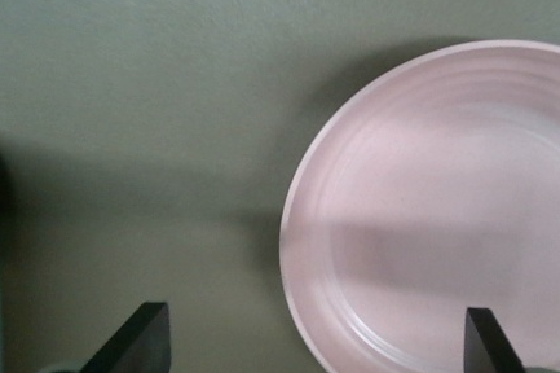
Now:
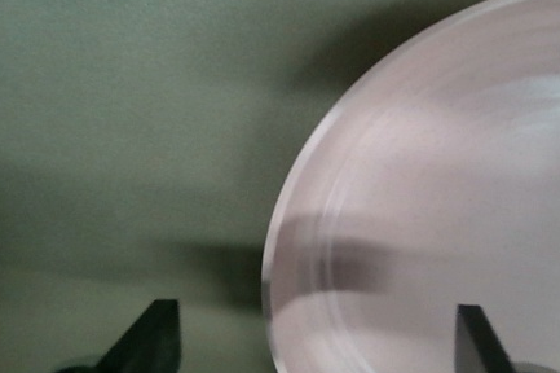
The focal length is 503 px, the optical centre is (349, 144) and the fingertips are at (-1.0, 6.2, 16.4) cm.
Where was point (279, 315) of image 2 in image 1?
[289, 266]
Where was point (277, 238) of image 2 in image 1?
[290, 213]
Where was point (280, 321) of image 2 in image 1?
[290, 270]
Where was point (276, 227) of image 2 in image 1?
[289, 204]
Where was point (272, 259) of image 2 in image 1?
[286, 227]
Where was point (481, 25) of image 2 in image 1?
[425, 69]
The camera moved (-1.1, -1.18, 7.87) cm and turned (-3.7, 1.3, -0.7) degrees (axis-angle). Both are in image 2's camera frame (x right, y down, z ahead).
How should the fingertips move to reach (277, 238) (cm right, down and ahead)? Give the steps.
Same point in image 1: (290, 213)
Lens distortion: small
Without the rotation = (290, 213) rotated by (3.7, -1.3, 0.7) degrees = (278, 180)
Parallax in y = 180 − 238 = -58 px
Pixels from centre = 180 − 144 = 36 px
Depth = (focal length × move down − pixels from centre × move ahead) / parallax = (503 × (-1.18) − 36 × 7.87) / (-58) = (-593.54 − 283.32) / (-58) = -876.86 / (-58) = 15.1 cm
Right of the camera = (x − centre x) × depth / focal length = (277 − 349) × 15.1 / 503 = -2.2 cm
Down from the camera = (y − centre y) × depth / focal length = (238 − 144) × 15.1 / 503 = 2.8 cm
From the fingertips = (right, down, depth) − fingertips = (-2.2, 2.8, 15.1) − (-1.0, 6.2, 16.4) = (-1.2, -3.4, -1.3) cm
Between the fingers? no
